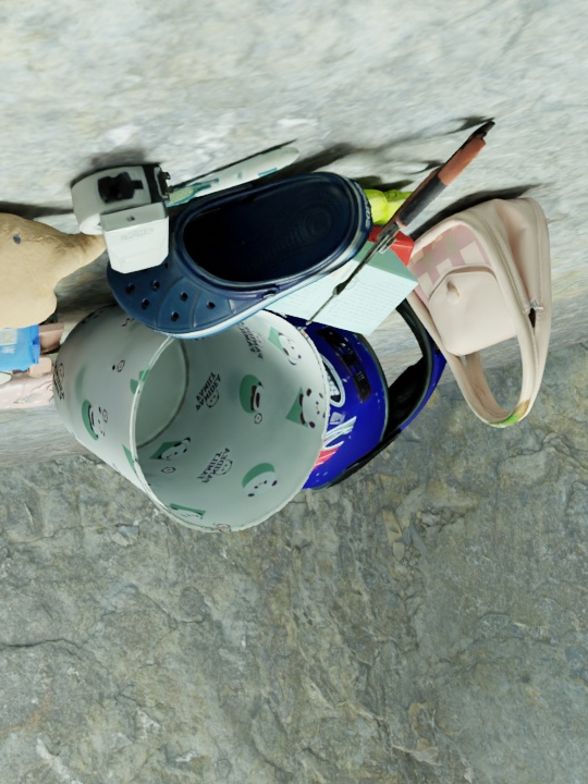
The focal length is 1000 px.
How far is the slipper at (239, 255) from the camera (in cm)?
84.1
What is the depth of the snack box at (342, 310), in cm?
92.9
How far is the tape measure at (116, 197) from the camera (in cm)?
75.0
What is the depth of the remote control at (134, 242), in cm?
76.2
